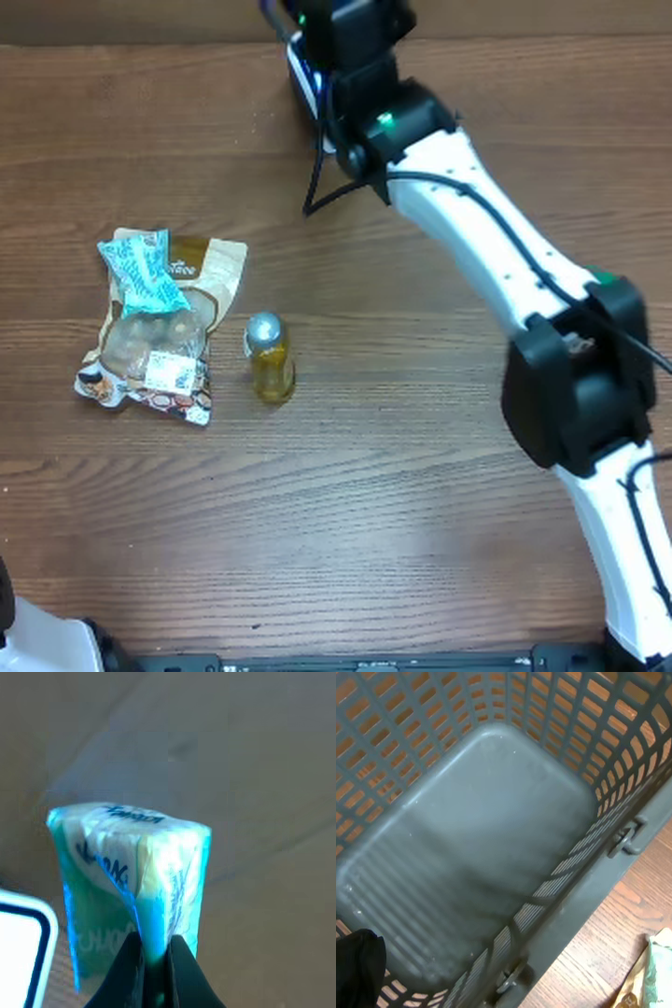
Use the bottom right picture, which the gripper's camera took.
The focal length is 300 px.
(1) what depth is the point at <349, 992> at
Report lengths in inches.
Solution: Approximately 3.5 inches
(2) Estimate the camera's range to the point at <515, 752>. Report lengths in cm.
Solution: Approximately 47.1 centimetres
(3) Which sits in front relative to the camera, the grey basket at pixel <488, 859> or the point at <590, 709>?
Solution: The point at <590, 709>
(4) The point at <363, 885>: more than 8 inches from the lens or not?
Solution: Yes
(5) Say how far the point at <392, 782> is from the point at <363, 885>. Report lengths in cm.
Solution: Approximately 14.9 centimetres
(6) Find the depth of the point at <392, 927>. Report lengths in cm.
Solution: Approximately 41.9 centimetres
